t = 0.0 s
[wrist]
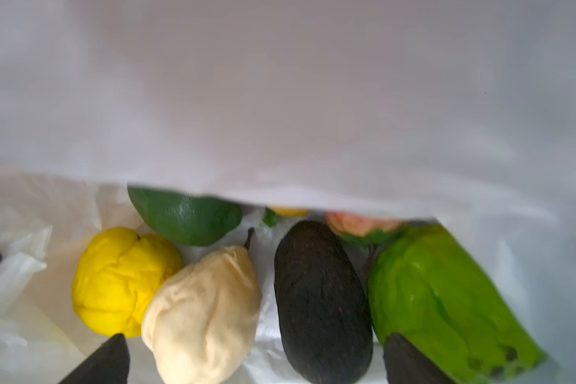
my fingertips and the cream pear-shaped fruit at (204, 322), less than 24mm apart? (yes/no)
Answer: no
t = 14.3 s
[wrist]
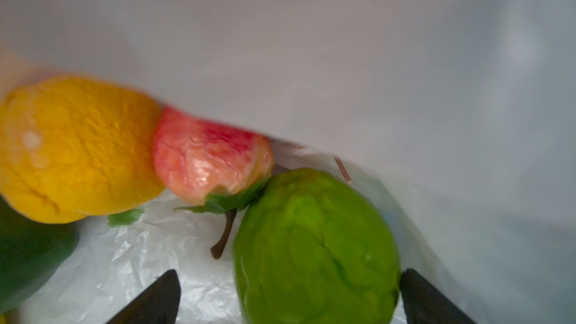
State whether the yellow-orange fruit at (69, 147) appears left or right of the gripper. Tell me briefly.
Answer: Going by the photo, left.
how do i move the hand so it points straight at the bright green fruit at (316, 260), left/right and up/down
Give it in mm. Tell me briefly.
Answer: Adjust 9mm to the right and 18mm up.
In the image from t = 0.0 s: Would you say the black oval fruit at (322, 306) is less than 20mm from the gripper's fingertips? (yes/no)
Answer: no
